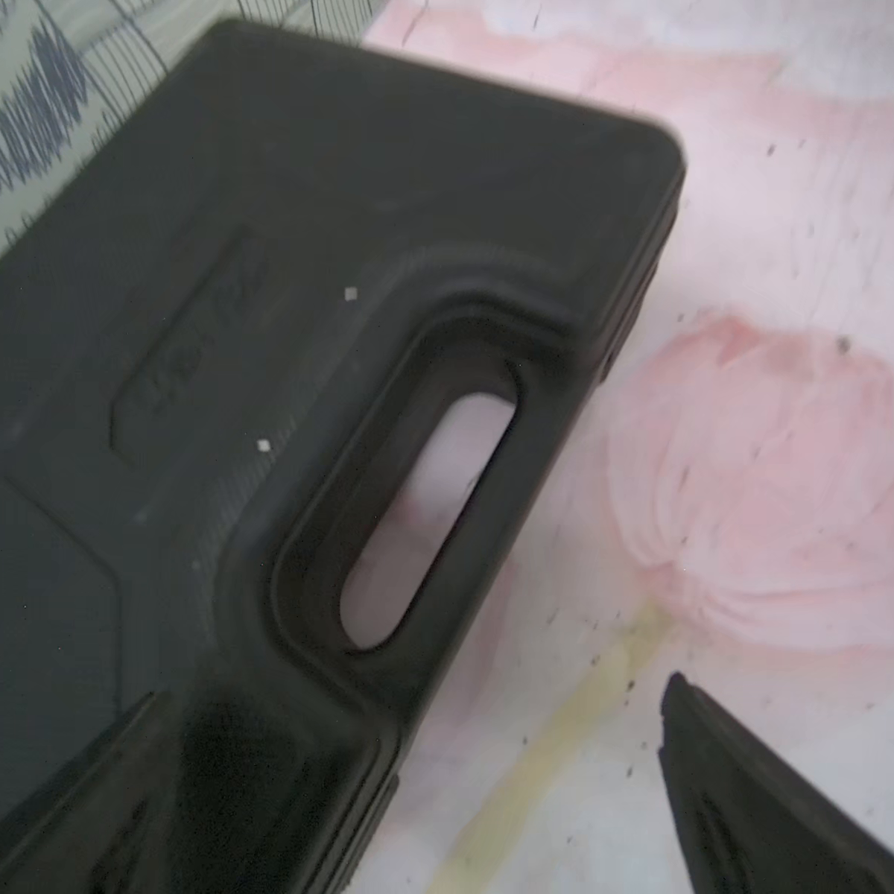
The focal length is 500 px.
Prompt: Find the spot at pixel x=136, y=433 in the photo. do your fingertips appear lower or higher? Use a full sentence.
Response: The fingertips are lower in the photo.

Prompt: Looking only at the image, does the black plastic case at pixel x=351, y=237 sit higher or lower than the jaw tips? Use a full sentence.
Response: In the image, the black plastic case at pixel x=351, y=237 appears higher than the jaw tips.

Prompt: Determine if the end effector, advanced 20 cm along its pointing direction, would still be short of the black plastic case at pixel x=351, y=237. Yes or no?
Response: No

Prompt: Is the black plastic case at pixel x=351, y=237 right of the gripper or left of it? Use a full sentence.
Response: Horizontally, the black plastic case at pixel x=351, y=237 is offset from the gripper to the left.

